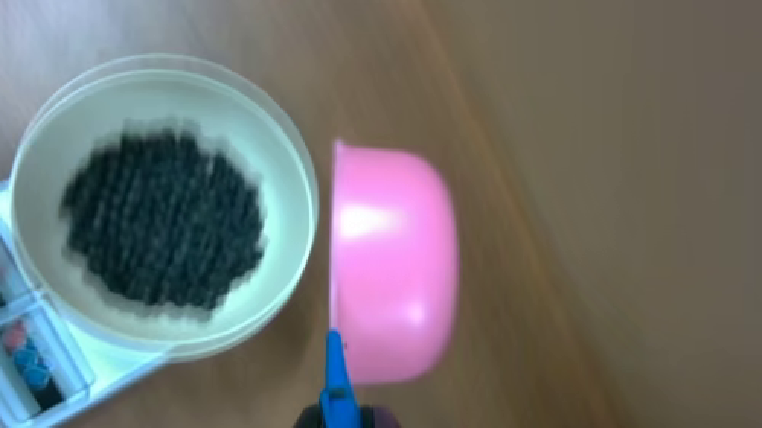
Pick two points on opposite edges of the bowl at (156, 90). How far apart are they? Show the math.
Actual span ~ 16.7 cm
Edges: (14, 169), (313, 238)
Span in the image = sqrt((313 - 14)**2 + (238 - 169)**2) = 307 px
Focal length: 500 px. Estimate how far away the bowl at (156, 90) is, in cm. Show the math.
Depth = focal length * actual span / span in the image = 500 * 16.7 / 307 = 27.2 cm
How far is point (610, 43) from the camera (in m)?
0.360
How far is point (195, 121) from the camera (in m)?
0.332
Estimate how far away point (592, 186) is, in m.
0.429
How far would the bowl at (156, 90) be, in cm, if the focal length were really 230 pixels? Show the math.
Depth = focal length * actual span / span in the image = 230 * 16.7 / 307 = 12.5 cm
